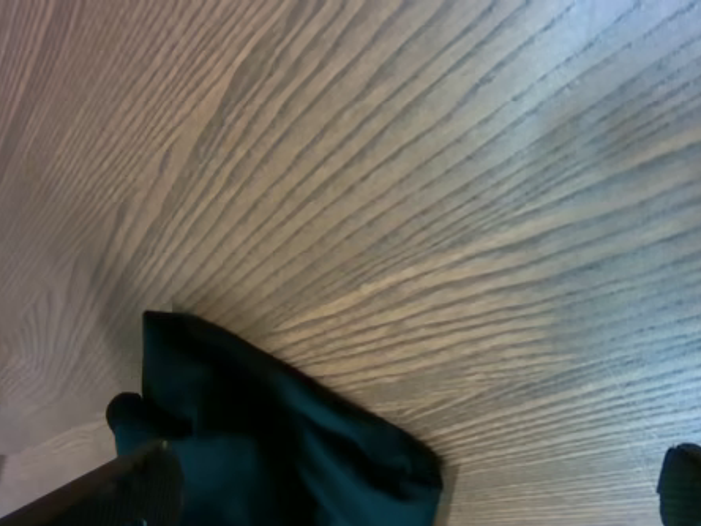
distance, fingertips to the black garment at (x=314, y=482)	11in
